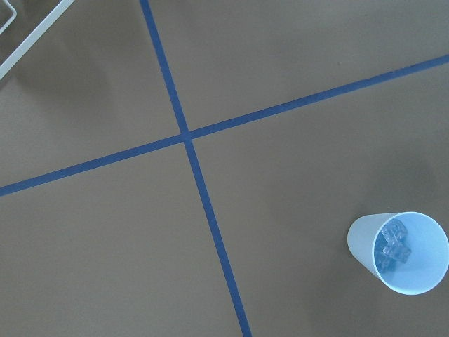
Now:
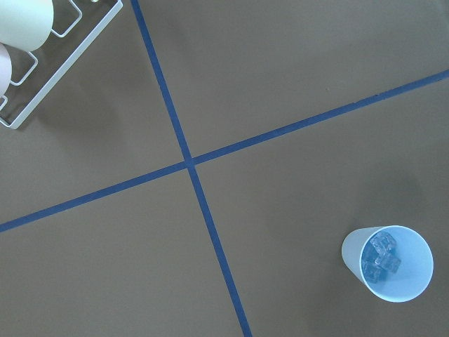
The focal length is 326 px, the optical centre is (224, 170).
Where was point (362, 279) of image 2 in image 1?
[373, 270]
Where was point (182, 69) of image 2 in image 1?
[182, 32]
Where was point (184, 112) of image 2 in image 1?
[183, 80]
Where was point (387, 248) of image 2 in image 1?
[398, 236]
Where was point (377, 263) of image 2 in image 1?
[385, 252]
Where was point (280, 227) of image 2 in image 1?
[282, 211]
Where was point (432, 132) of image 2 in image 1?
[448, 115]
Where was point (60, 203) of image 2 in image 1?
[39, 175]
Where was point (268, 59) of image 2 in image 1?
[277, 25]
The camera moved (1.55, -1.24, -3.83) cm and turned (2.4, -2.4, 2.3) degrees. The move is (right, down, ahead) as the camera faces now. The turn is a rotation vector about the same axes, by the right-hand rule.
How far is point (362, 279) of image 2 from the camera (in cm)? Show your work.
In image 1: (373, 270)
Lens distortion: small
With the camera's turn undone = (373, 270) rotated by (-2.4, 2.4, -2.3) degrees = (396, 281)
Disparity in x = 396 − 362 = 34 px
Pixels from centre = 396 − 224 = 172 px
Depth = (focal length × move right − pixels from centre × move ahead) ÷ disparity = (326 × 1.55 − 172 × (-3.83)) ÷ 34 = (505.3 − (-658.76)) ÷ 34 = 1164.06 ÷ 34 = 34.2 cm
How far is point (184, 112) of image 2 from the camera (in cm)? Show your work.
In image 1: (183, 80)
Lens distortion: small
With the camera's turn undone = (183, 80) rotated by (-2.4, 2.4, -2.3) degrees = (194, 96)
Disparity in y = 96 − 112 = -16 px
Pixels from centre = 96 − 170 = -74 px
Depth = (focal length × move down − pixels from centre × move ahead) ÷ disparity = (326 × (-1.24) − (-74) × (-3.83)) ÷ (-16) = (-404.24 − 283.42) ÷ (-16) = -687.66 ÷ (-16) = 43.0 cm
